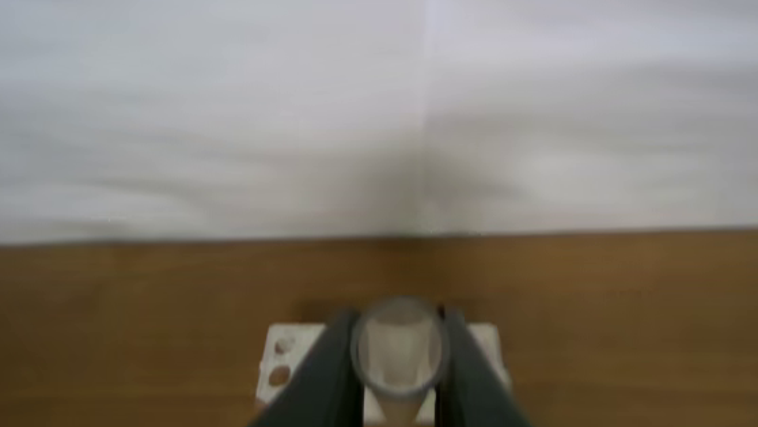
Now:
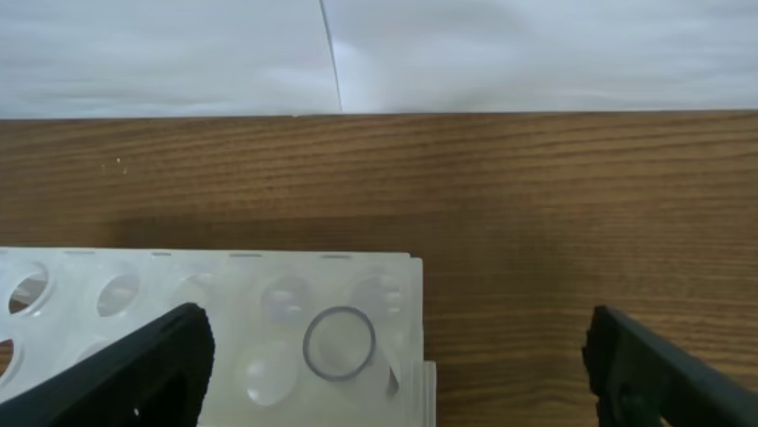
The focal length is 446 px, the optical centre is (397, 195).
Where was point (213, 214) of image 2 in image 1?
[353, 298]
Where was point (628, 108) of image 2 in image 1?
[595, 228]
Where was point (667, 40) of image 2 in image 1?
[612, 196]
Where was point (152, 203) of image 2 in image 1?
[314, 292]
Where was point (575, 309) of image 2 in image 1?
[569, 352]
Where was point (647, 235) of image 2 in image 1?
[608, 308]
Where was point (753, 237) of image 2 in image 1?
[669, 308]
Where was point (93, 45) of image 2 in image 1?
[285, 201]
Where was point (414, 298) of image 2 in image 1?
[493, 345]
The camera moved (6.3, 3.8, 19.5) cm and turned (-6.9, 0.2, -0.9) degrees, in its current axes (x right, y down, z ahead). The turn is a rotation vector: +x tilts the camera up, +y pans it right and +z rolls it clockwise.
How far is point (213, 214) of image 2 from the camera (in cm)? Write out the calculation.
Match in image 1: (353, 298)
Lens distortion: small
Corrected for the turn = (353, 298) rotated by (6.9, -0.2, 0.9) degrees = (351, 242)
Disparity in x = 351 − 213 = 138 px
Pixels from centre = 351 − 397 = -46 px
Depth = (focal length × move right − pixels from centre × move ahead) / disparity = (446 × 6.3 − (-46) × 19.5) / 138 = (2809.8 − (-897)) / 138 = 3706.8 / 138 = 26.9 cm
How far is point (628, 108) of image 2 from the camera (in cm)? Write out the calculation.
Match in image 1: (595, 228)
Lens distortion: small
Corrected for the turn = (595, 228) rotated by (6.9, -0.2, 0.9) degrees = (593, 177)
Disparity in y = 177 − 108 = 69 px
Pixels from centre = 177 − 195 = -18 px
Depth = (focal length × move down − pixels from centre × move ahead) / disparity = (446 × 3.8 − (-18) × 19.5) / 69 = (1694.8 − (-351)) / 69 = 2045.8 / 69 = 29.6 cm
